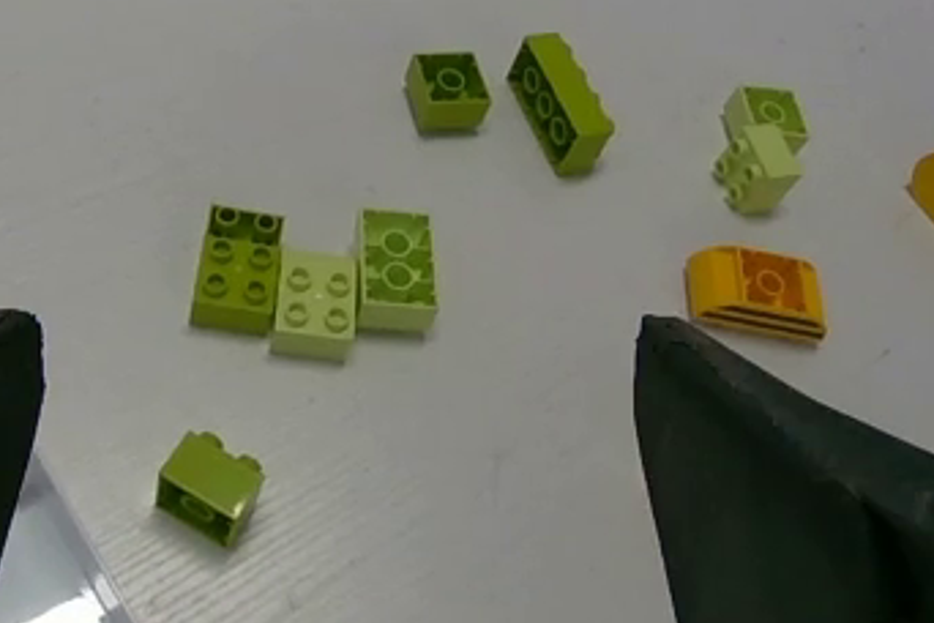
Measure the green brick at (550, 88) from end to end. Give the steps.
Physical span ≈ 7.0 cm
Edges: (523, 43), (595, 165)
Span in the image = sqrt((595 - 523)^2 + (165 - 43)^2) = 142 px
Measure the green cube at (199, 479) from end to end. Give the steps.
Physical span ≈ 3.4 cm
Edges: (167, 460), (252, 510)
Span in the image = sqrt((252 - 167)^2 + (510 - 460)^2) = 99 px
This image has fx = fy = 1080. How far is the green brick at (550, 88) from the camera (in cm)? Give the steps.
Distance from the camera = focal length * physical span / span in the image = 1080 * 7.0 / 142 = 53.2 cm
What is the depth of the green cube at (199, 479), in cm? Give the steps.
Distance from the camera = focal length * physical span / span in the image = 1080 * 3.4 / 99 = 37.1 cm
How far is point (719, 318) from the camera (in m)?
0.479
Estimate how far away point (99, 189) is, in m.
0.460
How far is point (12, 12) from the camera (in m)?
0.504
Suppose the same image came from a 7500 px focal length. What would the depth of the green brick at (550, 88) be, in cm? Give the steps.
Distance from the camera = focal length * physical span / span in the image = 7500 * 7.0 / 142 = 369.7 cm
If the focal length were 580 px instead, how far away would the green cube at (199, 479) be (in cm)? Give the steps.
Distance from the camera = focal length * physical span / span in the image = 580 * 3.4 / 99 = 19.9 cm
